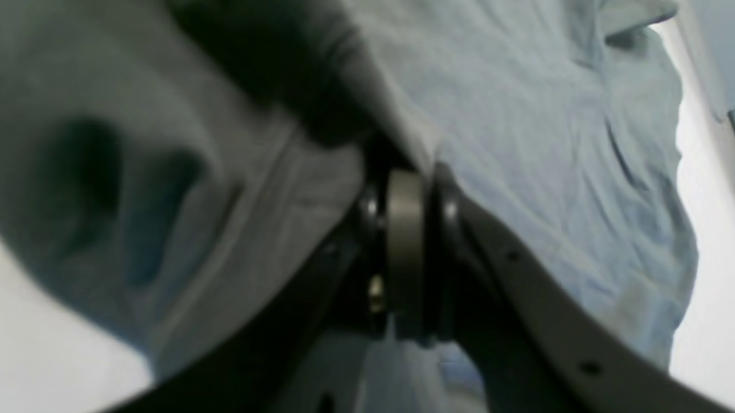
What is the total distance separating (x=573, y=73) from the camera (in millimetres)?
264

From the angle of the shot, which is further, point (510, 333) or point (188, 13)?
point (188, 13)

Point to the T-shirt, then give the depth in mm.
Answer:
(522, 99), 228 mm

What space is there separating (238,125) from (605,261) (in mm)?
221

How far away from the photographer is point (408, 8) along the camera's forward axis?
0.194m

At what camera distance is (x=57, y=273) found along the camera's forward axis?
11.7 cm

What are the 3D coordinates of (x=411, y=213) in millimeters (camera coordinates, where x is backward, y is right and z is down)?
(-96, 11, 2)

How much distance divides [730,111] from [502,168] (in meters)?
0.445

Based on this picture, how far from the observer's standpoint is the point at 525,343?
0.061 m

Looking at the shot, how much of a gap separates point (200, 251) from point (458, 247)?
77 millimetres

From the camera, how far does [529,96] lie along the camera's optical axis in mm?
233

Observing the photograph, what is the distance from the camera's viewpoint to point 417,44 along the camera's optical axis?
0.631ft

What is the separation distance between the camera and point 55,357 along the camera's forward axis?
0.118 metres

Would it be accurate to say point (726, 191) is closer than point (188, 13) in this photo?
No

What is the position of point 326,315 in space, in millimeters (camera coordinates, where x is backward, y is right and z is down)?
(-71, -6, 18)

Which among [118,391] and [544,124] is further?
[544,124]

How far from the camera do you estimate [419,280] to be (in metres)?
0.096

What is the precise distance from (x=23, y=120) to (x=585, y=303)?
243 millimetres
